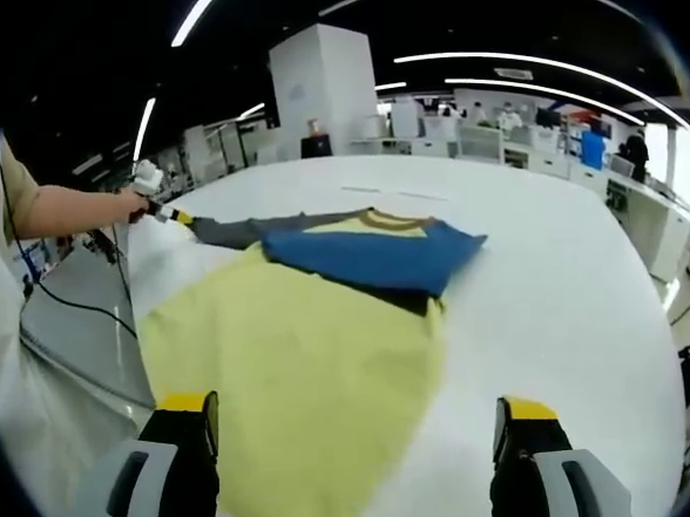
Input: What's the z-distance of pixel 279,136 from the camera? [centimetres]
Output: 346.9 centimetres
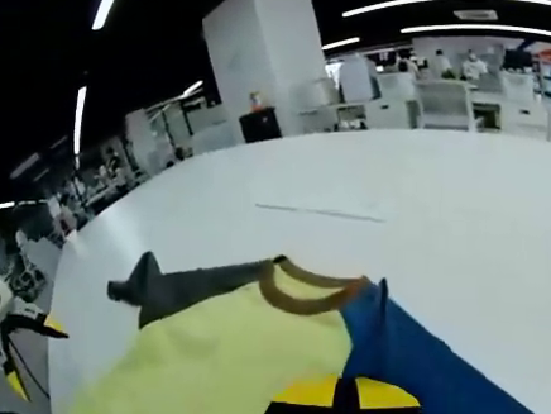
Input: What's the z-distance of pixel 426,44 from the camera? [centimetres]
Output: 437.2 centimetres
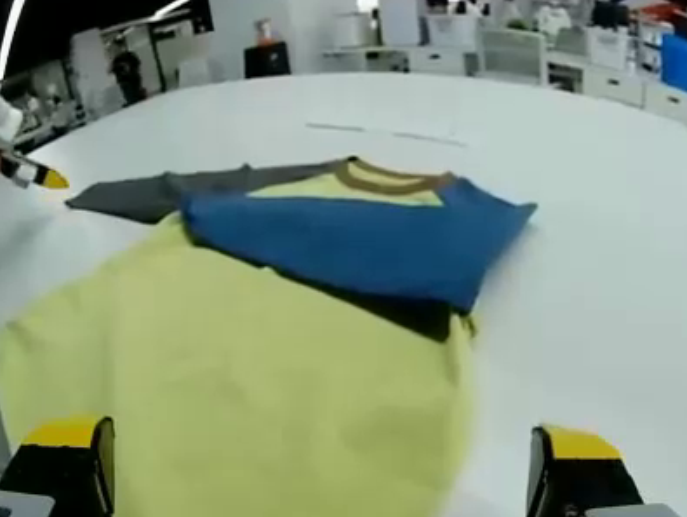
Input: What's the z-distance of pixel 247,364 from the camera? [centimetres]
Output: 19.2 centimetres
